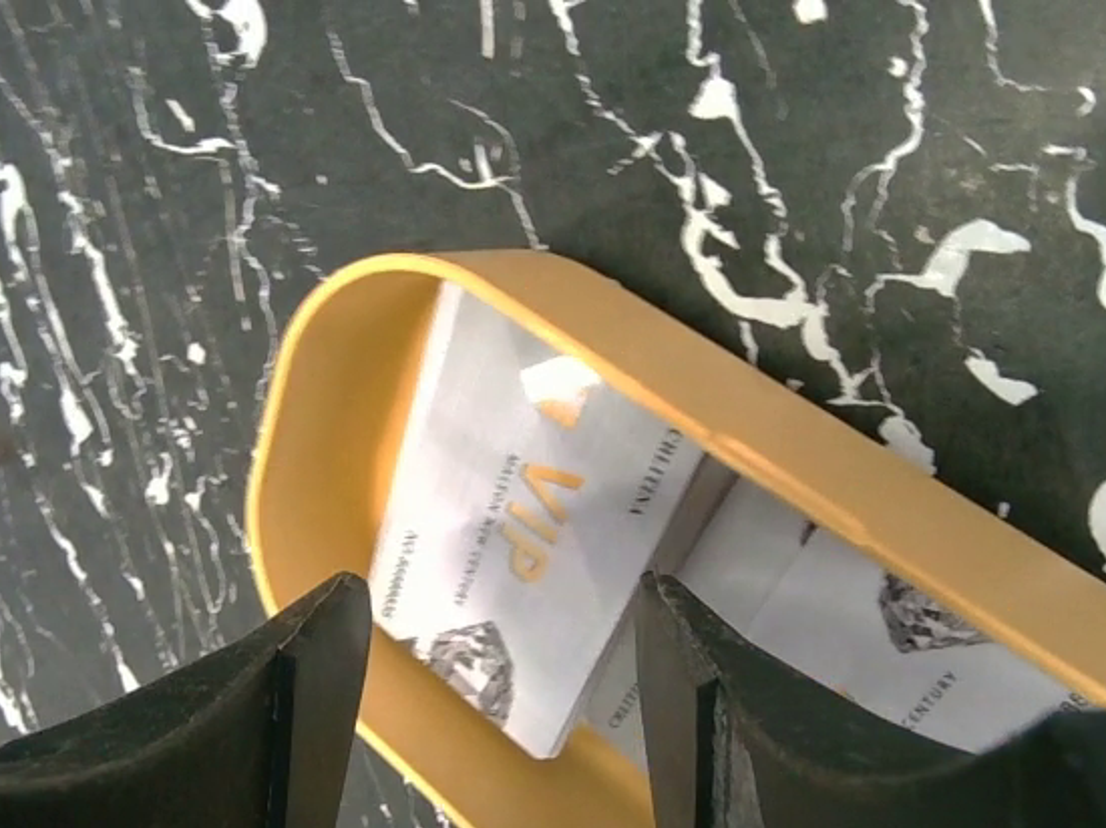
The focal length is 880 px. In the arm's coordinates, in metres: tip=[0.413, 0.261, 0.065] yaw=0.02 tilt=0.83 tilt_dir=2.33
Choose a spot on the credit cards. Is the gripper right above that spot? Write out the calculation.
Credit cards: at (533, 513)
Spot straight below the gripper: (559, 560)
Error right in the picture ~ -0.006 m
Error up in the picture ~ 0.008 m
Picture right, in the arm's axes = (cos(yaw), sin(yaw)) = (cos(0.02), sin(0.02)) = (1.000, 0.020)
Picture up, in the arm's axes = (-sin(yaw), cos(yaw)) = (-0.020, 1.000)
Move = error right * picture right + error up * picture up = -0.006 * (1.000, 0.020) + 0.008 * (-0.020, 1.000) = (-0.006, 0.008) m
Target = tip + move = (0.413, 0.261) + (-0.006, 0.008) = (0.407, 0.269) m
Length of the move = sqrt((-0.006)**2 + 0.008**2) = 0.010 m
Lined up (within 0.02 m)? 0.010 < 0.02, so yes
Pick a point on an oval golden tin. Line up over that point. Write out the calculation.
Oval golden tin: at (332, 342)
Spot straight below the gripper: (559, 560)
Error right in the picture ~ -0.045 m
Error up in the picture ~ 0.039 m
Picture right, in the arm's axes = (cos(yaw), sin(yaw)) = (cos(0.02), sin(0.02)) = (1.000, 0.020)
Picture up, in the arm's axes = (-sin(yaw), cos(yaw)) = (-0.020, 1.000)
Move = error right * picture right + error up * picture up = -0.045 * (1.000, 0.020) + 0.039 * (-0.020, 1.000) = (-0.046, 0.038) m
Target = tip + move = (0.413, 0.261) + (-0.046, 0.038) = (0.367, 0.299) m
Length of the move = sqrt((-0.046)**2 + 0.038**2) = 0.060 m
Lined up before moving (within 0.02 m)? 0.060 >= 0.02, so no
